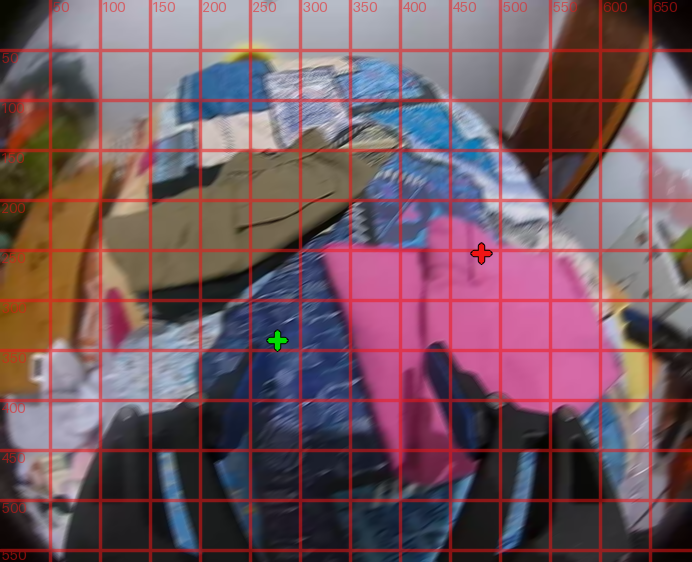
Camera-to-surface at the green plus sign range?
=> Around 18.2 cm
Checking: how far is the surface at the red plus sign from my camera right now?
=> Around 19.4 cm
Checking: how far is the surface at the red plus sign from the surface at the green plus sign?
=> Around 17.1 cm
